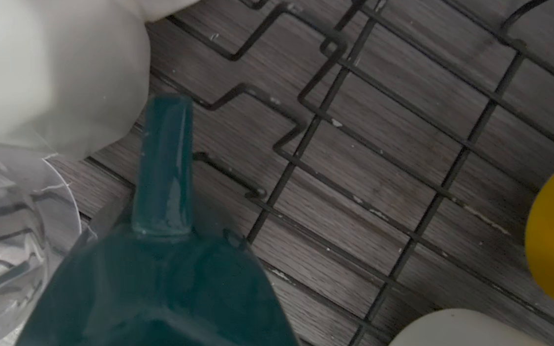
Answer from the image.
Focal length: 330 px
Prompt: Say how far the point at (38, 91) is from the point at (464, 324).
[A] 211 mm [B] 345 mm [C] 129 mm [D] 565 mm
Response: A

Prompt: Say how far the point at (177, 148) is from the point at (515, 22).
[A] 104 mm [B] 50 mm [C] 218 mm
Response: C

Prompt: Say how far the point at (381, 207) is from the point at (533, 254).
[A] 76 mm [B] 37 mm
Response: A

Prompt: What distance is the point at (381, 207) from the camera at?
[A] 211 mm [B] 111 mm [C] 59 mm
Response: A

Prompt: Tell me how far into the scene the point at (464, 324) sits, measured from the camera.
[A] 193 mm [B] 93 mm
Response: A

